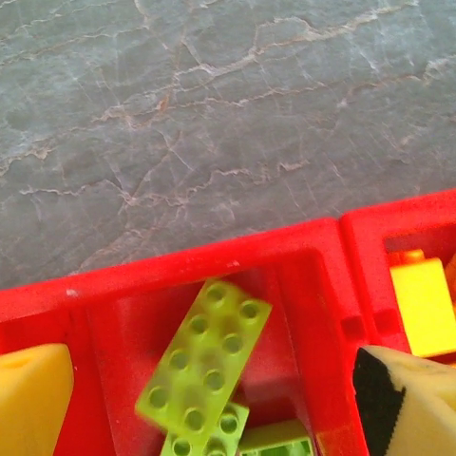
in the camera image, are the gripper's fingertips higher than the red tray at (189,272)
no

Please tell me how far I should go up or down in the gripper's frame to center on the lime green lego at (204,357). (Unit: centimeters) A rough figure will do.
4 centimeters down

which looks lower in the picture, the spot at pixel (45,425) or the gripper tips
the spot at pixel (45,425)

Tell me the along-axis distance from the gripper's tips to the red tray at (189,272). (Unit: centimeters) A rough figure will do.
3 centimeters

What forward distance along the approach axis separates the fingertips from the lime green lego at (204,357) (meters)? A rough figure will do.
0.05 meters

